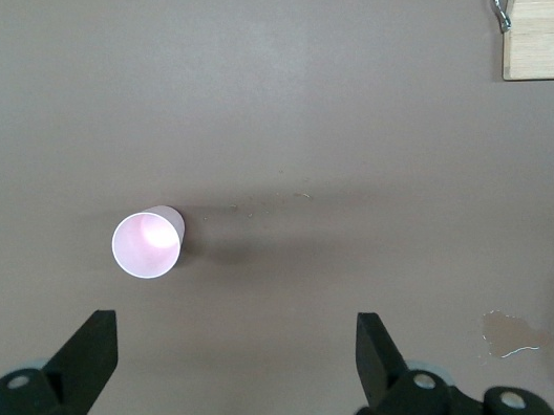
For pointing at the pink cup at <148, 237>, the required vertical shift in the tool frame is down.
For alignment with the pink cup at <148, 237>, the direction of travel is left.
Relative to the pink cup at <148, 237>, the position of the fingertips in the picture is lower.
